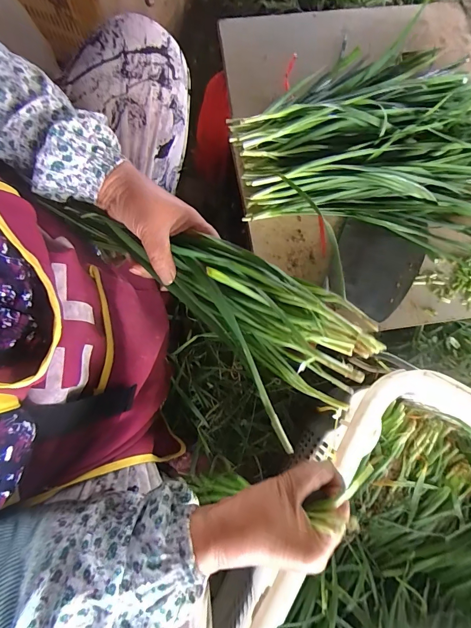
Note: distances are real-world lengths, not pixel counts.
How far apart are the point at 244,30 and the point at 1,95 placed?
0.454 m

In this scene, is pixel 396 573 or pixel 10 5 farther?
pixel 10 5

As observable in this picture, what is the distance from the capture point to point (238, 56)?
0.587 m

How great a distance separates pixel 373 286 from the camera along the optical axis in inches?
19.93

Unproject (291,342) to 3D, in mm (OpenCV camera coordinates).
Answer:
(51, 25, 308)

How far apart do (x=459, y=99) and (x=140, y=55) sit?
0.468 m

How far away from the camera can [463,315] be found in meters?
0.508

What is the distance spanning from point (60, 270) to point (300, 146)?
1.219 ft

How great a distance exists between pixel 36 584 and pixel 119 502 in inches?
3.32

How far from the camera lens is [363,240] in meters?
0.535

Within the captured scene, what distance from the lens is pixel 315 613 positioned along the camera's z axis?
18.85 inches

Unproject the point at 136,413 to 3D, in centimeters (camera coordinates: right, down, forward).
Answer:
(-12.5, 12.5, 43.1)

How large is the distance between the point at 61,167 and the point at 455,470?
0.634 meters

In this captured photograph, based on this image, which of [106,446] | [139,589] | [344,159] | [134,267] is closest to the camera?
[139,589]

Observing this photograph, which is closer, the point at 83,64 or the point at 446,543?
the point at 83,64

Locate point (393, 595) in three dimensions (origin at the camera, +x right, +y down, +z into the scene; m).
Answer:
(0.230, 0.409, 0.498)

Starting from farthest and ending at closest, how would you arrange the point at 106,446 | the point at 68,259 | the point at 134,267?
the point at 106,446 → the point at 134,267 → the point at 68,259

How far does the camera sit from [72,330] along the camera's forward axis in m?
0.311

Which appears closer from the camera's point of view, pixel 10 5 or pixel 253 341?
pixel 253 341

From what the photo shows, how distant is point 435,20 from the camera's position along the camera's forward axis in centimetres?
61.3

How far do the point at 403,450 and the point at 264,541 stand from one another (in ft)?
1.092

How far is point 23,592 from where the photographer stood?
247mm

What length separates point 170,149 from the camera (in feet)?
1.545
